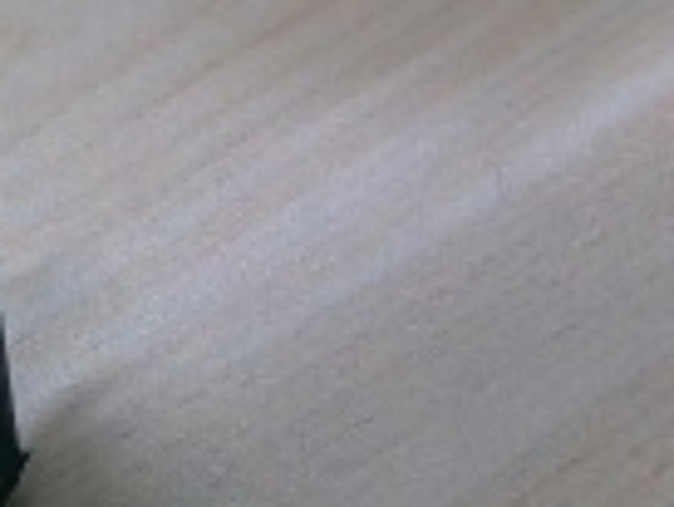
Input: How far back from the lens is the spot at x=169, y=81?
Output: roughly 0.121m
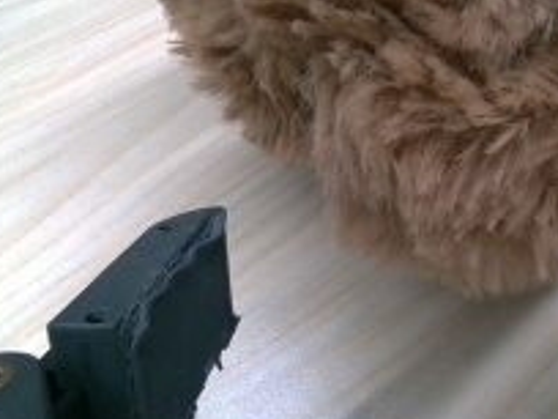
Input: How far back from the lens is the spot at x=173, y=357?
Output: roughly 0.079m
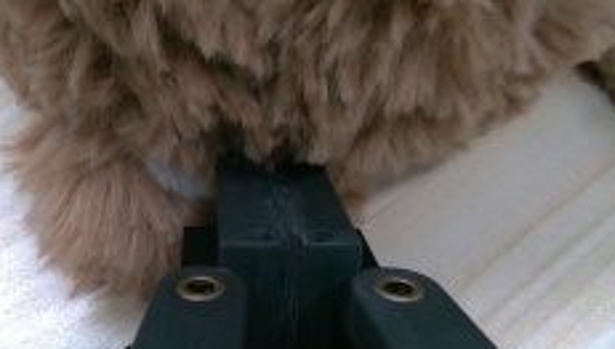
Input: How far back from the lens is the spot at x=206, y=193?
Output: roughly 0.096m
